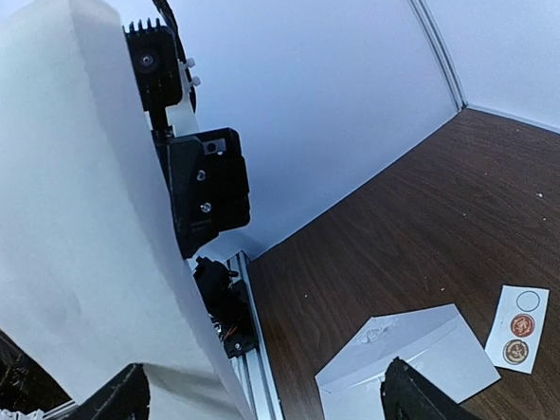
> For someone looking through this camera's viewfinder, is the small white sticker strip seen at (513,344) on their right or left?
Right
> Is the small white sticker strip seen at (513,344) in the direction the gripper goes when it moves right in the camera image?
Yes
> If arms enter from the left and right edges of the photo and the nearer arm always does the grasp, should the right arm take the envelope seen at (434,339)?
Yes
